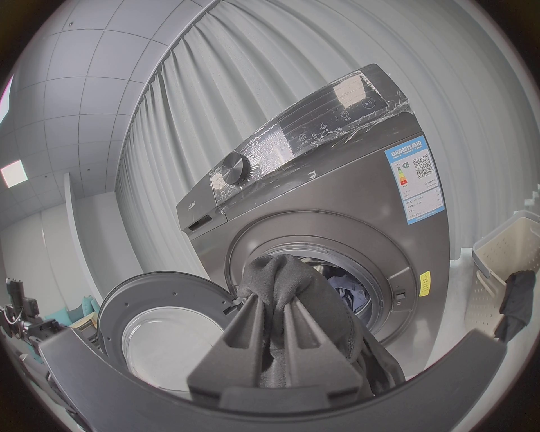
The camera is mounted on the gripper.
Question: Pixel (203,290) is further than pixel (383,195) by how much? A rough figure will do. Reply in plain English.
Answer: I'd say 16 cm.

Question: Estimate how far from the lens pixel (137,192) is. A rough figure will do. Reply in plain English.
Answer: Looks like 176 cm.

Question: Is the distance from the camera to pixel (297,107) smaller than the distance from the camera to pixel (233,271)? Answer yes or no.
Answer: yes

